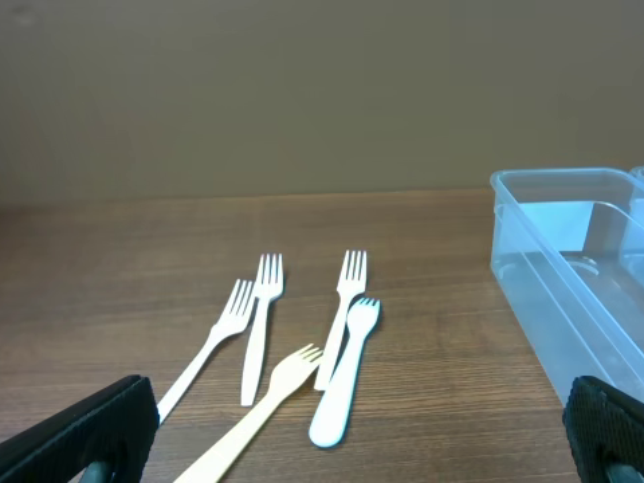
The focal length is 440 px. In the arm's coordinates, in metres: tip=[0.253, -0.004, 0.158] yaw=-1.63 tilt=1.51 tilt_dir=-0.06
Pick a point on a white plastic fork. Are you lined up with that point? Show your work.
White plastic fork: pixel (231, 326)
Spot straight below the gripper: below the image
Error right in the image: about -0.118 m
Error up in the image: about 0.225 m
Image right, in the arm's axes = (cos(yaw), sin(yaw)) = (cos(-1.63), sin(-1.63)) = (-0.059, -0.998)
Image up, in the arm's axes = (-sin(yaw), cos(yaw)) = (0.998, -0.059)
Move = error right * image right + error up * image up = -0.118 * (-0.059, -0.998) + 0.225 * (0.998, -0.059) = (0.232, 0.104) m
New position = tip + move = (0.253, -0.004) + (0.232, 0.104) = (0.485, 0.100) m
Length of the move = sqrt(0.232^2 + 0.104^2) = 0.254 m
Lined up (within 0.02 m)? 0.254 >= 0.02, so no
